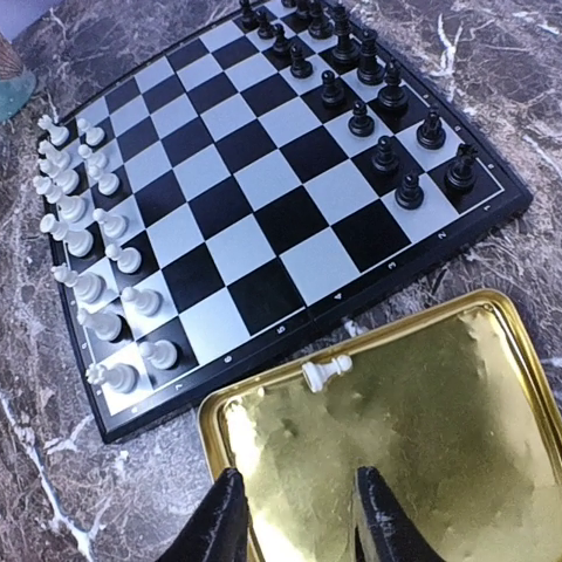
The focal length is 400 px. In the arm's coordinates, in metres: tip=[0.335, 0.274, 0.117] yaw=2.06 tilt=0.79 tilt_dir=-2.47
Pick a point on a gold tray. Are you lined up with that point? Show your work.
Gold tray: pixel (444, 404)
Going straight down, the gripper lands at: (336, 449)
Gap right in the picture ≈ 0.056 m
Gap up in the picture ≈ 0.021 m
Picture right, in the arm's axes = (cos(yaw), sin(yaw)) = (cos(2.06), sin(2.06)) = (-0.470, 0.883)
Picture up, in the arm's axes = (-sin(yaw), cos(yaw)) = (-0.883, -0.470)
Move = gap right × picture right + gap up × picture up = 0.056 × (-0.470, 0.883) + 0.021 × (-0.883, -0.470) = (-0.045, 0.040) m
Goal = tip + move = (0.335, 0.274) + (-0.045, 0.040) = (0.290, 0.314) m
Length of the move = √((-0.045)² + 0.040²) = 0.060 m
Lined up (within 0.02 m)? 0.060 ≥ 0.02, so no
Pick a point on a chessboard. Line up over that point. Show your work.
Chessboard: pixel (278, 175)
Going straight down, the gripper lands at: (336, 449)
Gap right in the picture ≈ -0.028 m
Gap up in the picture ≈ 0.152 m
Picture right, in the arm's axes = (cos(yaw), sin(yaw)) = (cos(2.06), sin(2.06)) = (-0.470, 0.883)
Picture up, in the arm's axes = (-sin(yaw), cos(yaw)) = (-0.883, -0.470)
Move = gap right × picture right + gap up × picture up = -0.028 × (-0.470, 0.883) + 0.152 × (-0.883, -0.470) = (-0.121, -0.096) m
Goal = tip + move = (0.335, 0.274) + (-0.121, -0.096) = (0.214, 0.178) m
Length of the move = √((-0.121)² + (-0.096)²) = 0.154 m
Lined up before the move (within 0.02 m)? 0.154 ≥ 0.02, so no
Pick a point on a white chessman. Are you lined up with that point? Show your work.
White chessman: pixel (88, 286)
Going straight down, the gripper lands at: (336, 449)
Gap right in the picture ≈ -0.146 m
Gap up in the picture ≈ 0.089 m
Picture right, in the arm's axes = (cos(yaw), sin(yaw)) = (cos(2.06), sin(2.06)) = (-0.470, 0.883)
Picture up, in the arm's axes = (-sin(yaw), cos(yaw)) = (-0.883, -0.470)
Move = gap right × picture right + gap up × picture up = -0.146 × (-0.470, 0.883) + 0.089 × (-0.883, -0.470) = (-0.010, -0.171) m
Goal = tip + move = (0.335, 0.274) + (-0.010, -0.171) = (0.325, 0.103) m
Length of the move = √((-0.010)² + (-0.171)²) = 0.171 m
Lined up (within 0.02 m)? 0.171 ≥ 0.02, so no
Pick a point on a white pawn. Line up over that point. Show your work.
White pawn: pixel (160, 354)
Going straight down, the gripper lands at: (336, 449)
Gap right in the picture ≈ -0.088 m
Gap up in the picture ≈ 0.048 m
Picture right, in the arm's axes = (cos(yaw), sin(yaw)) = (cos(2.06), sin(2.06)) = (-0.470, 0.883)
Picture up, in the arm's axes = (-sin(yaw), cos(yaw)) = (-0.883, -0.470)
Move = gap right × picture right + gap up × picture up = -0.088 × (-0.470, 0.883) + 0.048 × (-0.883, -0.470) = (-0.001, -0.100) m
Goal = tip + move = (0.335, 0.274) + (-0.001, -0.100) = (0.334, 0.174) m
Length of the move = √((-0.001)² + (-0.100)²) = 0.100 m
Lined up before the move (within 0.02 m)? 0.100 ≥ 0.02, so no
